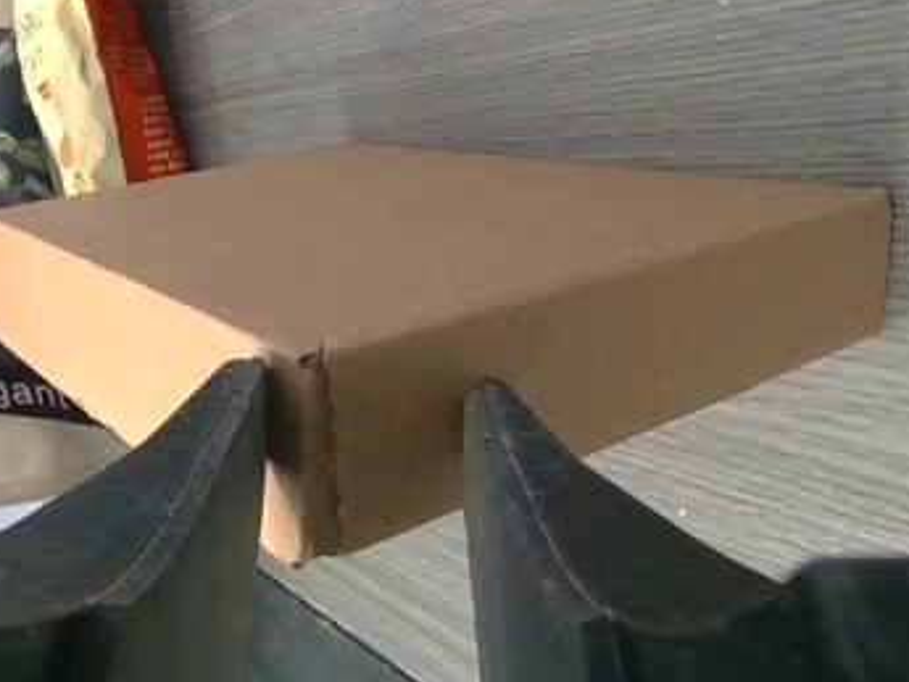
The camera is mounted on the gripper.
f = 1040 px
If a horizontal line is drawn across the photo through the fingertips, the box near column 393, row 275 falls above it.
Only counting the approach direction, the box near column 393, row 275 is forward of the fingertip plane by 2.7 cm.
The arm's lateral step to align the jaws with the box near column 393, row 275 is 0.4 cm right.
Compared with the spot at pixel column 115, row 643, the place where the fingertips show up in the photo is higher.
